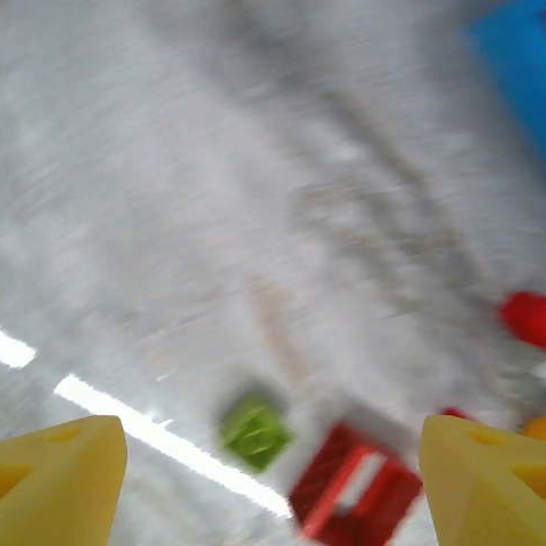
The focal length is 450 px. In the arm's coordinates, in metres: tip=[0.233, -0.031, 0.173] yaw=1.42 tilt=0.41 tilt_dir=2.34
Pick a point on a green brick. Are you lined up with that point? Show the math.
Green brick: pixel (258, 432)
Spot straight below the gripper: (197, 302)
Error right in the image ≈ 0.030 m
Error up in the image ≈ -0.073 m
Image right, in the arm's axes = (cos(yaw), sin(yaw)) = (cos(1.42), sin(1.42)) = (0.150, 0.989)
Image up, in the arm's axes = (-sin(yaw), cos(yaw)) = (-0.989, 0.150)
Move = error right × image right + error up × image up = 0.030 × (0.150, 0.989) + (-0.073) × (-0.989, 0.150) = (0.077, 0.019) m
Goal = tip + move = (0.233, -0.031) + (0.077, 0.019) = (0.310, -0.012) m
Distance to move = √(0.077² + 0.019²) = 0.079 m
Lined up (within 0.02 m)? 0.079 ≥ 0.02, so no
